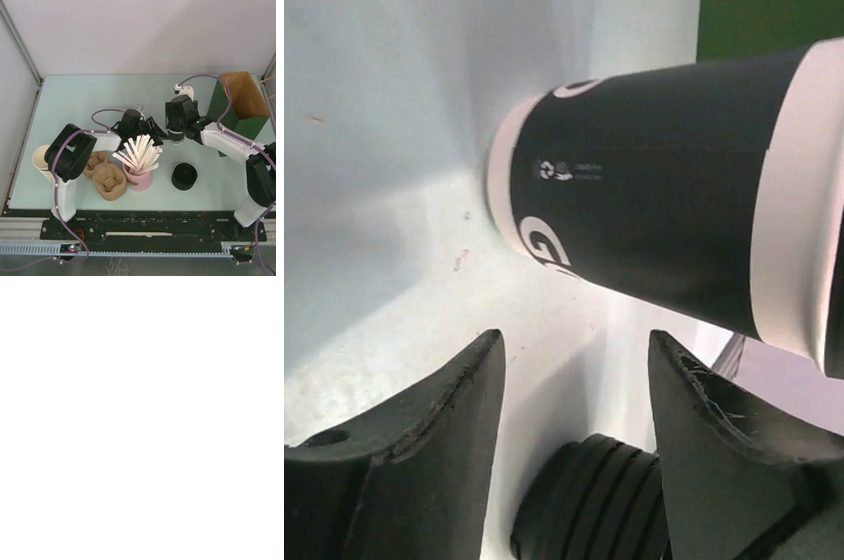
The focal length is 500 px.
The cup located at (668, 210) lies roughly 5 cm from the fingertips.
